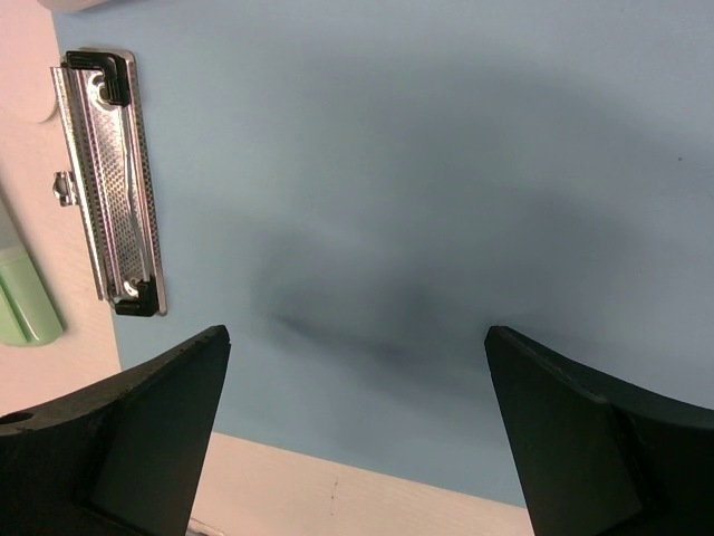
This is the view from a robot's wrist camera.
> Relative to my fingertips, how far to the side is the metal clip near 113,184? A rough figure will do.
4 inches left
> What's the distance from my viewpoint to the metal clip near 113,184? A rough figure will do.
6 inches
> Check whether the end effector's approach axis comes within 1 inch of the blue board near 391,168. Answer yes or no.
no
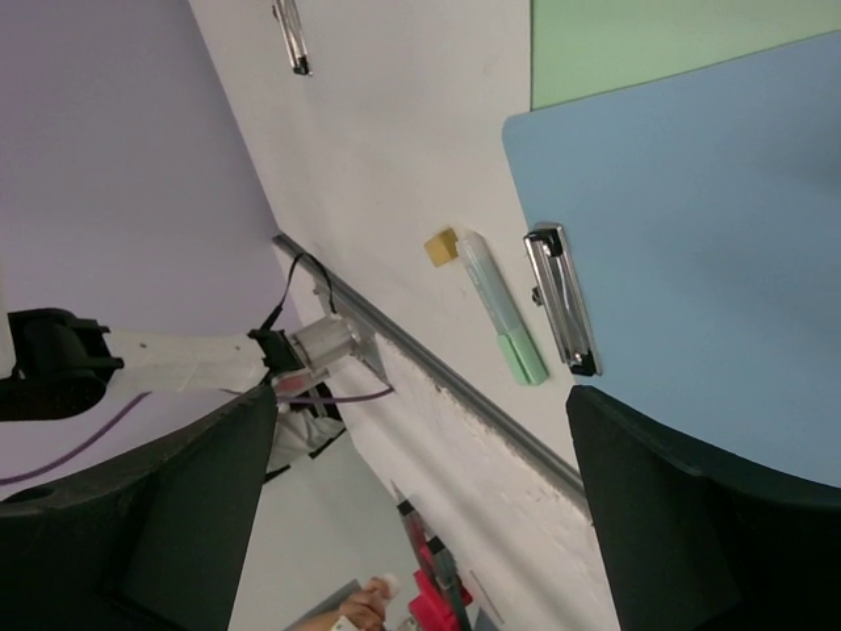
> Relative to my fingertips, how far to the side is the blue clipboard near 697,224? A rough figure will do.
4 inches right
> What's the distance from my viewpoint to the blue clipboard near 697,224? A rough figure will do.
8 inches
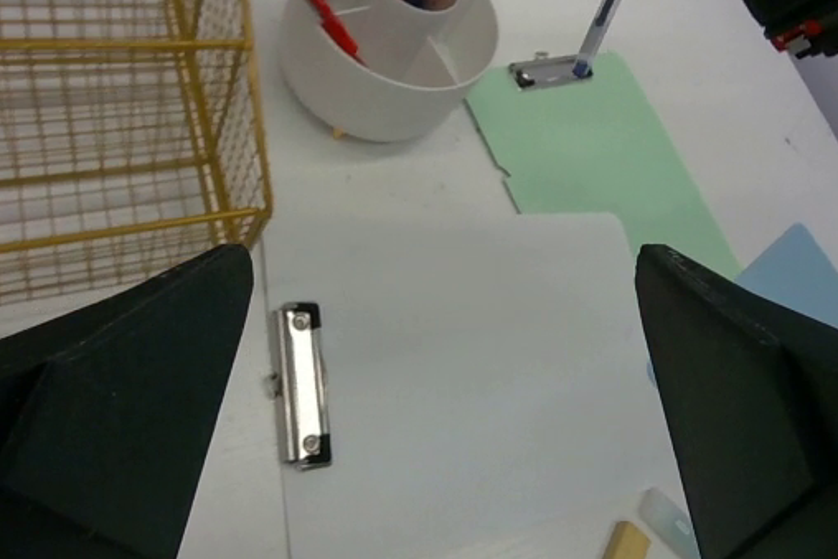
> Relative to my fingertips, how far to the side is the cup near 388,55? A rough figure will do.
2 inches left
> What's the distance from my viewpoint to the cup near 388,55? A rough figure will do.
18 inches
